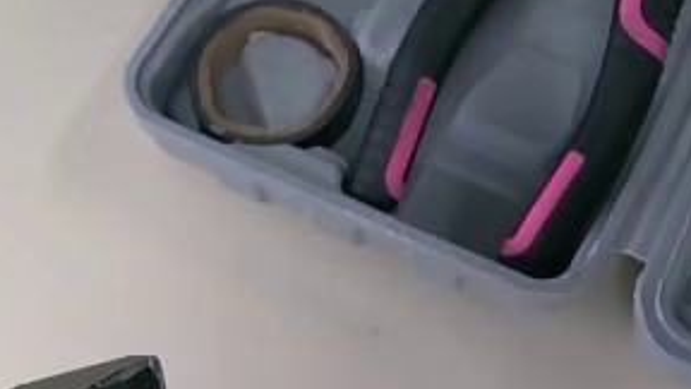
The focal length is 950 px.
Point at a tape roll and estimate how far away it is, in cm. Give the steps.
Pixel: (305, 22)
Edges: (193, 68), (363, 74)
Span in pixels = sqrt((363 - 193)**2 + (74 - 68)**2) = 170 px
Actual span ~ 4.1 cm
Distance = focal length * actual span / span in pixels = 950 * 4.1 / 170 = 22.9 cm
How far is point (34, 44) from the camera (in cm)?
24.1
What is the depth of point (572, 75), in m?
0.232
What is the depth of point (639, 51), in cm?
20.2
